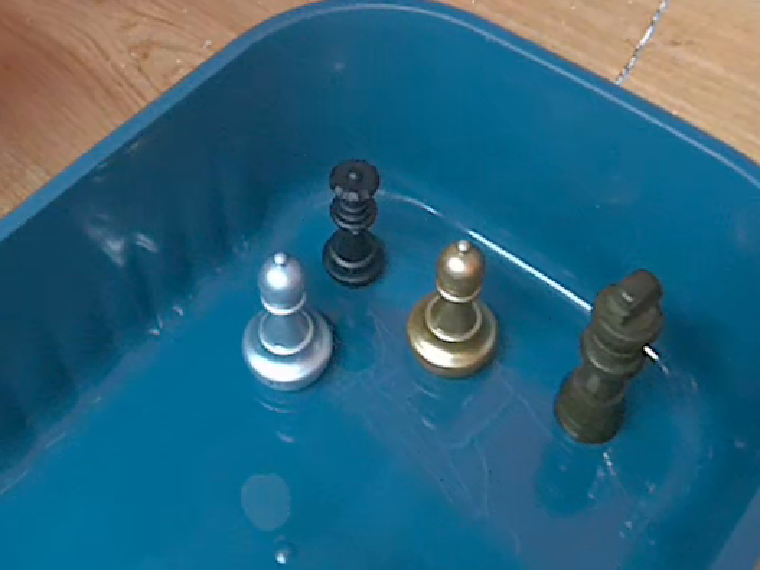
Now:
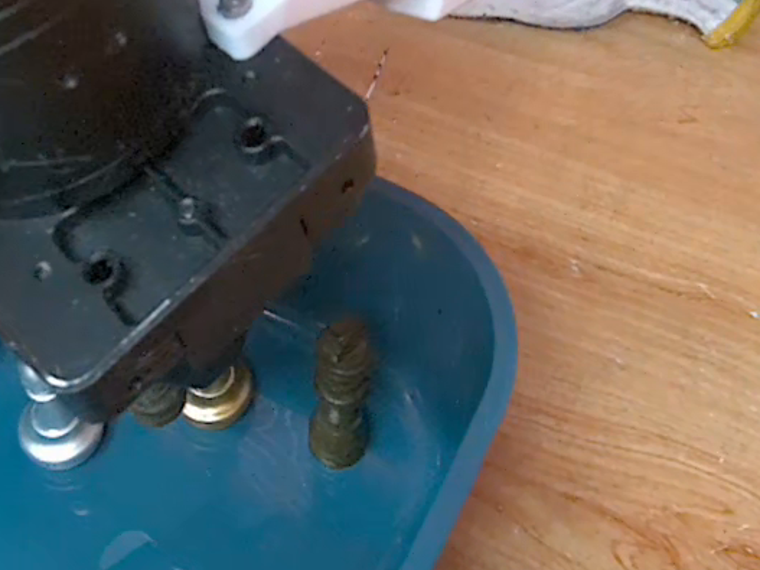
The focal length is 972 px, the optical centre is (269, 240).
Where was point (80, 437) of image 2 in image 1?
[307, 360]
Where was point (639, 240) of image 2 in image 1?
out of view
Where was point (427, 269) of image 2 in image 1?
[734, 237]
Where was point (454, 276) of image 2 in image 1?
out of view
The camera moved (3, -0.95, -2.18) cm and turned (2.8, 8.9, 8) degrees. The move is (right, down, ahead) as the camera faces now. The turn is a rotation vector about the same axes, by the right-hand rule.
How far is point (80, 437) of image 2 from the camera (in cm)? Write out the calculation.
In image 1: (307, 360)
Lens distortion: small, but non-square pixels can throw off triangulation
Depth by eye ≈ 29.1 cm
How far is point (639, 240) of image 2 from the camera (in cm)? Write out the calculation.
In image 1: out of view, so can't triangulate
Depth by eye ≈ 34.3 cm
